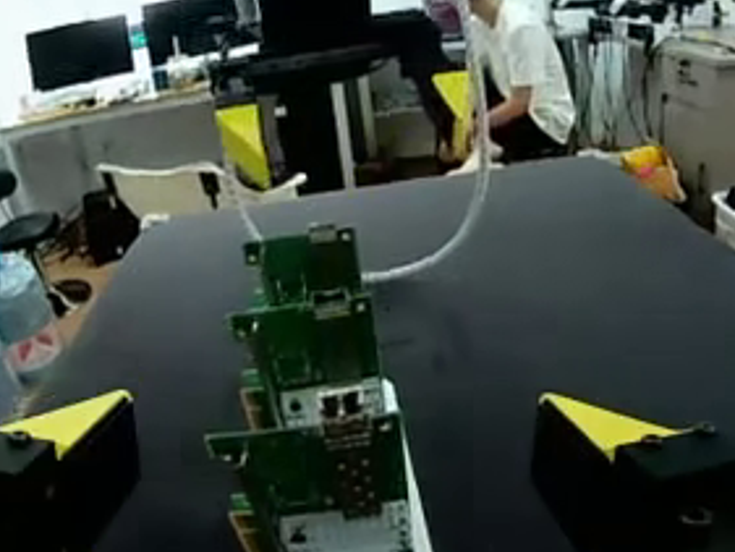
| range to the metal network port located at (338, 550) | 20.4 cm |
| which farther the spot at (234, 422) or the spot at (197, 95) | the spot at (197, 95) |
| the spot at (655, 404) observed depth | 34.5 cm |
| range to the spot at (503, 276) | 52.8 cm |
